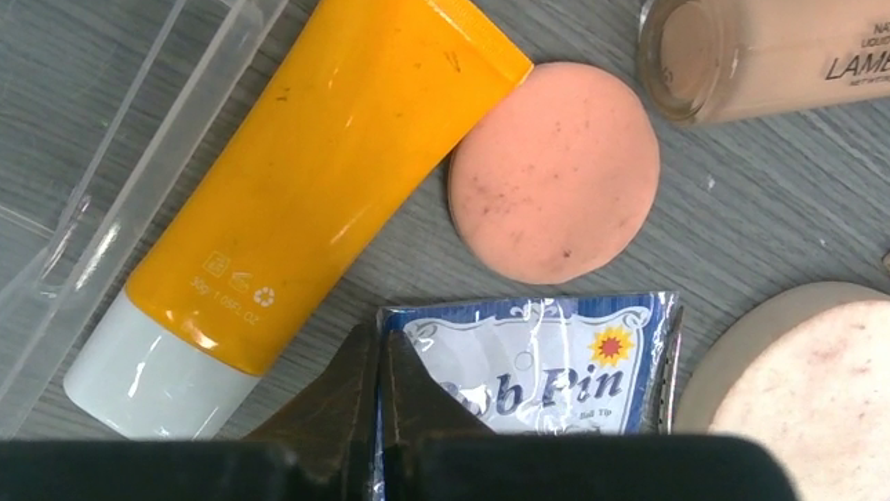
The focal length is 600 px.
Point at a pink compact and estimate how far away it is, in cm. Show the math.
Position in the image: (556, 160)
Edge pixels: (477, 256), (639, 101)
Span in pixels = sqrt((639 - 477)**2 + (256 - 101)**2) = 224 px
Actual span ~ 5.2 cm
Distance = focal length * actual span / span in pixels = 600 * 5.2 / 224 = 13.9 cm
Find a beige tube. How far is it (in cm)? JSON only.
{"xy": [812, 32], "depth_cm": 11.5}
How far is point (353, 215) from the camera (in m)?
0.124
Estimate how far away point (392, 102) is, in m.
0.120
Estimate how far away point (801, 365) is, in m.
0.167
